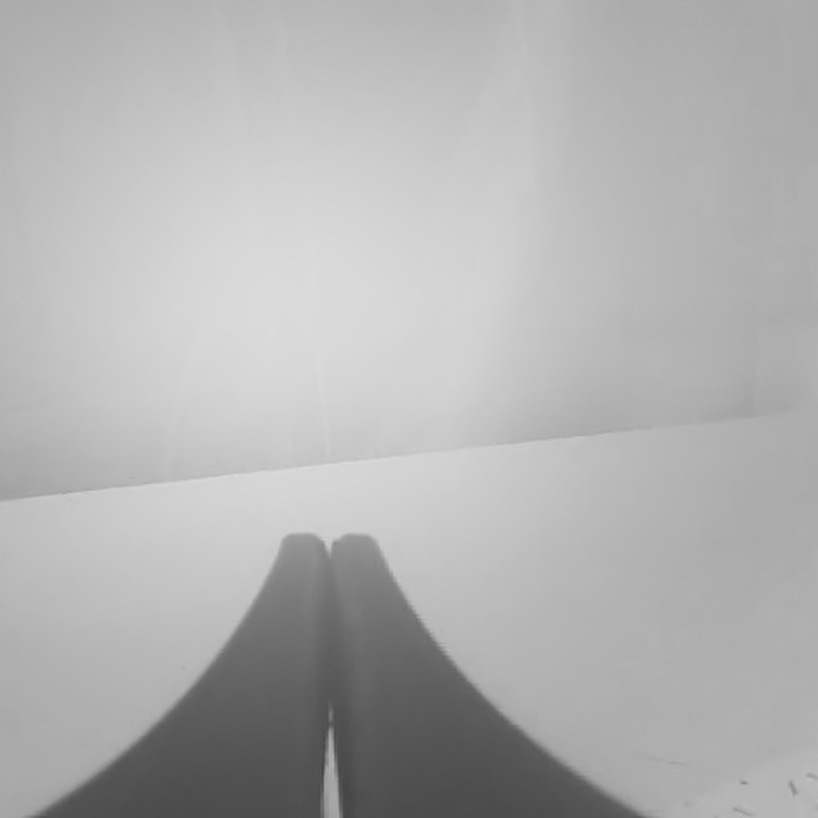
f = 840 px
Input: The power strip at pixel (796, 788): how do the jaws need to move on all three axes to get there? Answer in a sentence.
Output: Expressed in the hand's own frame, the displacement to the power strip at pixel (796, 788) is 20.5 centimeters right, 22.4 centimeters down and 17.8 centimeters forward.
